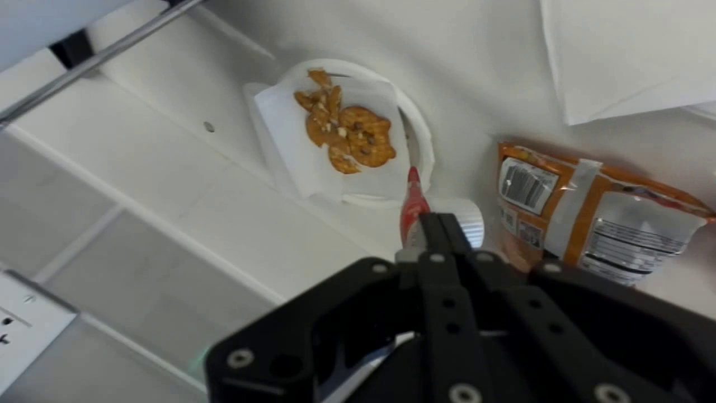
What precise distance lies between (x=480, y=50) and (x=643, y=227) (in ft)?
0.493

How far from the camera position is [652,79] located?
19.8 cm

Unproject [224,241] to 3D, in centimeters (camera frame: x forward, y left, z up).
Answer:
(42.8, 14.2, -4.0)

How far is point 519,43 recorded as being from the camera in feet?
0.807

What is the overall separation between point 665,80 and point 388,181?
0.212m

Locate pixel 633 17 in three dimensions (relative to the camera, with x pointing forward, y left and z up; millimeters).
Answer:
(186, -123, 84)

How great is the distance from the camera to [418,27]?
0.266 meters

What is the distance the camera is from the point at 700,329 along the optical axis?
0.095 meters

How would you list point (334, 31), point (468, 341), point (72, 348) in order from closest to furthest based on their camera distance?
point (468, 341), point (334, 31), point (72, 348)

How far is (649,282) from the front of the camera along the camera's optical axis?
0.331 metres

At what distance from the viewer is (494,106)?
282mm

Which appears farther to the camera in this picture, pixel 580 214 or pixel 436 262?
pixel 580 214

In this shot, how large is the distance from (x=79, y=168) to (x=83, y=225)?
6.0cm

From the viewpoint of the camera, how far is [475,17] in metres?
0.247

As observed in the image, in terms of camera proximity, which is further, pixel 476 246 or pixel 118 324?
pixel 118 324

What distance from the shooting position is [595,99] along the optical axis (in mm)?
214

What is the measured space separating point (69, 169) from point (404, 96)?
0.329 metres

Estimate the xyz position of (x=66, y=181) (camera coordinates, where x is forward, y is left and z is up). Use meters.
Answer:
(0.390, 0.279, 0.020)

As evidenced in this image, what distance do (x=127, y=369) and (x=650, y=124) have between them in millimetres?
432

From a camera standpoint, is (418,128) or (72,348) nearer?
(418,128)

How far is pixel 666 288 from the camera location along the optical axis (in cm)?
32.7

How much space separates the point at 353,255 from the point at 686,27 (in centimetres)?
36.2

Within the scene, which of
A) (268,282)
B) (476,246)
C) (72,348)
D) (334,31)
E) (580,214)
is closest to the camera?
(476,246)
